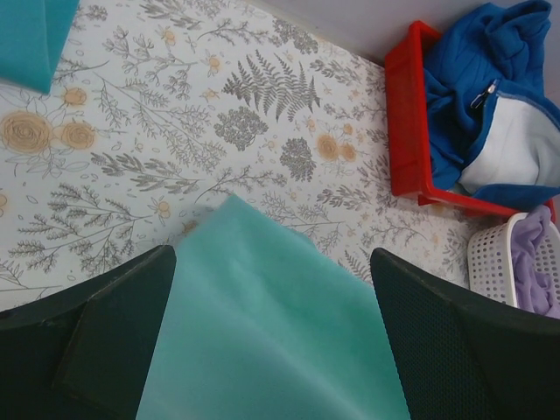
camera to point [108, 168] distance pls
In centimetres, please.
Around 33.4cm.
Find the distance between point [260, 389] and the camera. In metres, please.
It's roughly 0.310m from the lens.
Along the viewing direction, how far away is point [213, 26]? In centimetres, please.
Looks like 42.7cm.
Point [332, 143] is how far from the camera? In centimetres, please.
Close to 50.3cm.
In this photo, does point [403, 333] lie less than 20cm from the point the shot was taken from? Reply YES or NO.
YES
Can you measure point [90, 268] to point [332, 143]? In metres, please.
Looks like 0.352m.
